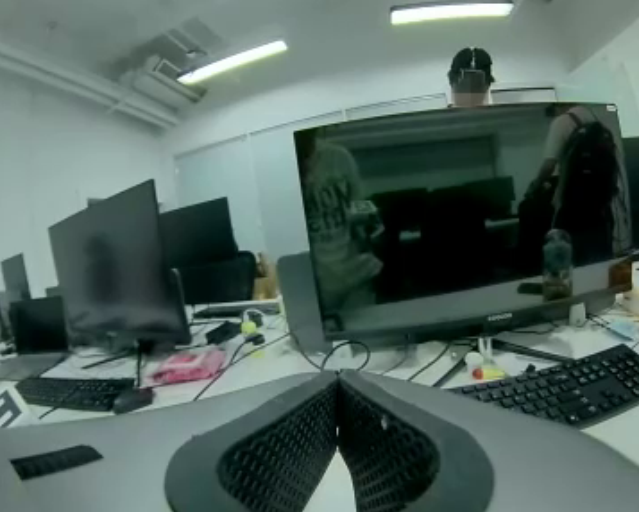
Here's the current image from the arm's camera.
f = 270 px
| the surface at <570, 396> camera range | 0.26 m. |
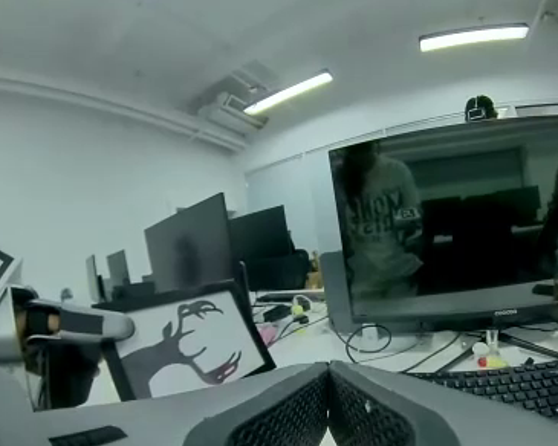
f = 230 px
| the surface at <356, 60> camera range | 2.90 m. |
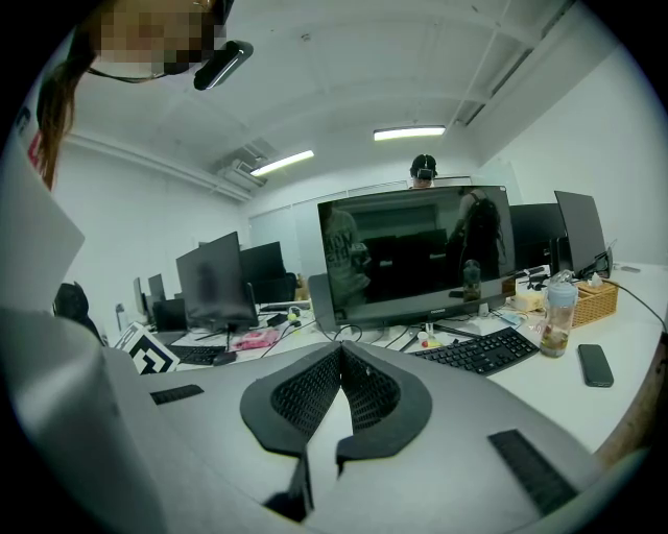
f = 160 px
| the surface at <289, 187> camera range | 3.15 m. |
